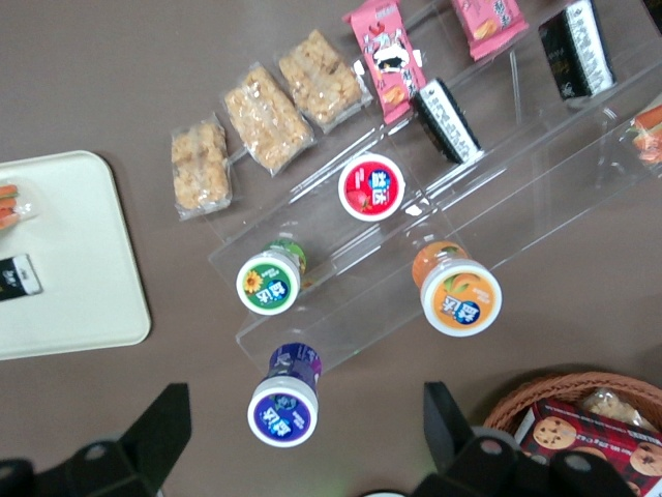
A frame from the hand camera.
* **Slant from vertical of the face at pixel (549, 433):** 76°
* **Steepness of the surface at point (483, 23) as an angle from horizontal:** 5°
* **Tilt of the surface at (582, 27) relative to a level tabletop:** 2°
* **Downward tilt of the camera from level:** 76°
